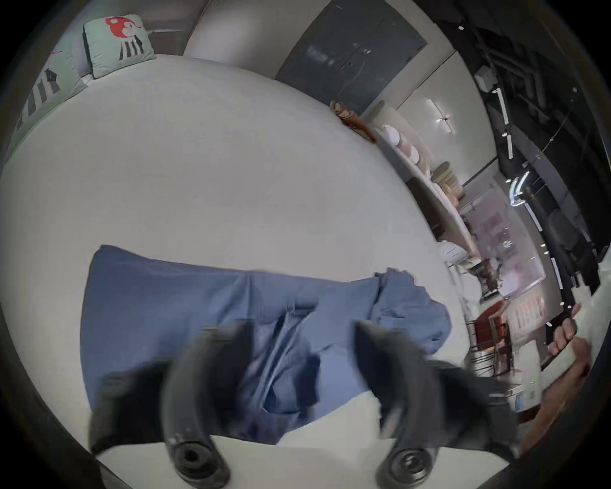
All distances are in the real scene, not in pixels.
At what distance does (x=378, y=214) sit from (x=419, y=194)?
1.59 m

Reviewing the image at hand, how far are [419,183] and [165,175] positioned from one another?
204.7 cm

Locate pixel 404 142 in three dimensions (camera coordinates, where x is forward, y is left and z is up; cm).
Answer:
(230.0, -155.4, 160.7)

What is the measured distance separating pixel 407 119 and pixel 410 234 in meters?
3.33

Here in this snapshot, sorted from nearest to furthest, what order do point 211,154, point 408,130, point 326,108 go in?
point 211,154 → point 326,108 → point 408,130

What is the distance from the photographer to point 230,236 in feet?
0.56

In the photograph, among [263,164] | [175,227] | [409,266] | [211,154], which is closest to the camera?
[175,227]

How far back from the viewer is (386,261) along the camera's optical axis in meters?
0.31

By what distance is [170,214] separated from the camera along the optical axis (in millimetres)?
147

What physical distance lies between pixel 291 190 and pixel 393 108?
3.18m

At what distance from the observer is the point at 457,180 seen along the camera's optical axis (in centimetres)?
366.2

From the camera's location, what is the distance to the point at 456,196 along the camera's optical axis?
424.6 centimetres

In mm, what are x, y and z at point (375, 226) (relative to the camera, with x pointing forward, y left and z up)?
(360, -146, 37)

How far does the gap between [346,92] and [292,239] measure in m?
3.01

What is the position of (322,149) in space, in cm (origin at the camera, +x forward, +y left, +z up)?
(43.3, -4.4, 24.7)

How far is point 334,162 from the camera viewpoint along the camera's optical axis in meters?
0.42

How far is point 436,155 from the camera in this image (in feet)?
10.16

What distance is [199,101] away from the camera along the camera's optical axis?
0.28 metres

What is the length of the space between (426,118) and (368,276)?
3839 mm

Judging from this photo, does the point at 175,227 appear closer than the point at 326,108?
Yes

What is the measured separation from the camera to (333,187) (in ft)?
1.14

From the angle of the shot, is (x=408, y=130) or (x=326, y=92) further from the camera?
(x=408, y=130)
